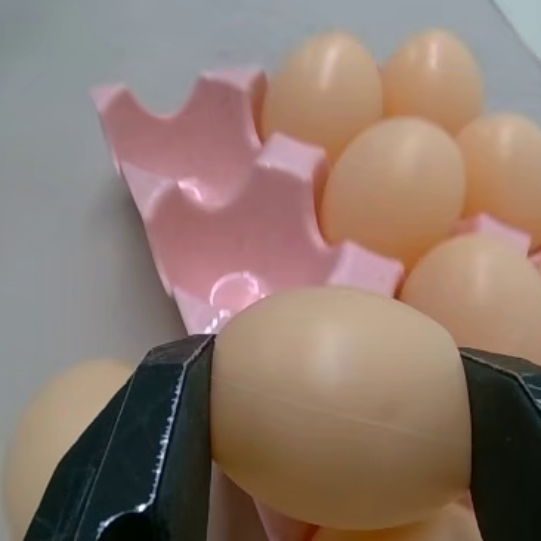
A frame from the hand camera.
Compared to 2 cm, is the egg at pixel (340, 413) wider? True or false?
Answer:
true
